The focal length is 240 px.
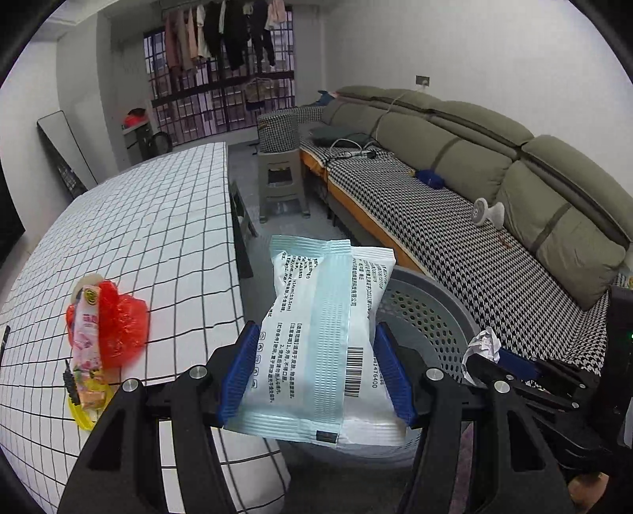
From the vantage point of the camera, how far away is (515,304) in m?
0.56

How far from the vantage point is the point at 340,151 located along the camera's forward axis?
1.50 metres

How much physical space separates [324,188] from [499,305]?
1.20 m

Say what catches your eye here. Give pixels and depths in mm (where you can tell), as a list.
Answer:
- pink snack wrapper (87, 340)
- pale blue-and-white packet (321, 336): 98 mm
- bin (431, 312): 316 mm

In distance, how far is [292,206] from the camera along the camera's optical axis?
6.043 feet

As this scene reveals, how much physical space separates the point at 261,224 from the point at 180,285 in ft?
4.87

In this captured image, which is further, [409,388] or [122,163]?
[122,163]

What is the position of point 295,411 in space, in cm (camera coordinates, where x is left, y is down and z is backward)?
(0.8, 5.8, -8.3)

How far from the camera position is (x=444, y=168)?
1.15m

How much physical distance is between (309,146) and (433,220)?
1.16 metres

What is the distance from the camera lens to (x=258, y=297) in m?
1.23

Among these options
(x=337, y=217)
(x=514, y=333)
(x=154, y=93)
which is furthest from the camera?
(x=154, y=93)

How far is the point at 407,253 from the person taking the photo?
33.15 inches

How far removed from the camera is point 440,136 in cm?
120.1

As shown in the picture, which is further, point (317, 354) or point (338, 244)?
point (338, 244)

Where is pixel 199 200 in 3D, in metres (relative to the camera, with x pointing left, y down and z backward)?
(0.247, -0.135, -0.456)

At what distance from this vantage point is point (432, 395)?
6.2cm

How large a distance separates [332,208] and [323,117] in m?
1.73
